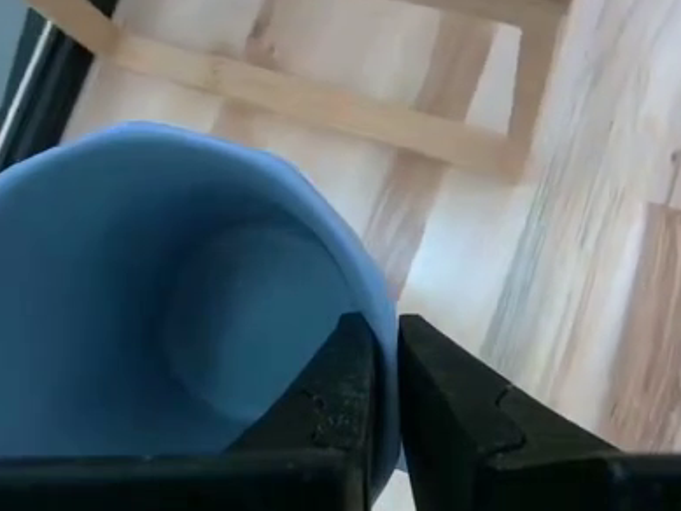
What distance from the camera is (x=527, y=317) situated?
0.284 m

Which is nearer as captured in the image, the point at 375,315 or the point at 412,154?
the point at 375,315

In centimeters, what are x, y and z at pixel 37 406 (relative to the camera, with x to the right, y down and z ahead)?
(-6.5, 3.2, 12.0)

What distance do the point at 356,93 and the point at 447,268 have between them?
0.114 meters

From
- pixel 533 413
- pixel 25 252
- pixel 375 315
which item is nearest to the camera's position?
pixel 533 413

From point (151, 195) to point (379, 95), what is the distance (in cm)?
22.4

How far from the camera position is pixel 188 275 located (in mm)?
148

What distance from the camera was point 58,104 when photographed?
33.9cm

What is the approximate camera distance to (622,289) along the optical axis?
0.915 ft

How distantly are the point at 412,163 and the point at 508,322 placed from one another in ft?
0.329

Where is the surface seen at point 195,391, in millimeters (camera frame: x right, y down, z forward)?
(-38, 36, 150)

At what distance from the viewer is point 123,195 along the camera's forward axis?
0.119m

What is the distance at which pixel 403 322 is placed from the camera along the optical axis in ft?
0.334

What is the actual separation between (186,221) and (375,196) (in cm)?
19.1

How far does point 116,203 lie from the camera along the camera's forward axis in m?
0.121

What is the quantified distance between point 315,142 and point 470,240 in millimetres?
107

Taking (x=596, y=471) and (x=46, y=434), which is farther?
(x=46, y=434)

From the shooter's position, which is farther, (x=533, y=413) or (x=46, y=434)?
(x=46, y=434)

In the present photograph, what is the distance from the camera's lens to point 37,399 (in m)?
0.121

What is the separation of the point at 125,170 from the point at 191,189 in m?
0.017

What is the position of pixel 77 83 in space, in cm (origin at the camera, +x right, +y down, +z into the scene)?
(-16.5, -10.8, 34.9)

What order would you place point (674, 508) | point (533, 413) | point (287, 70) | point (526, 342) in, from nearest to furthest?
point (674, 508) → point (533, 413) → point (526, 342) → point (287, 70)

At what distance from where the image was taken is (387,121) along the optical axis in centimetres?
32.0
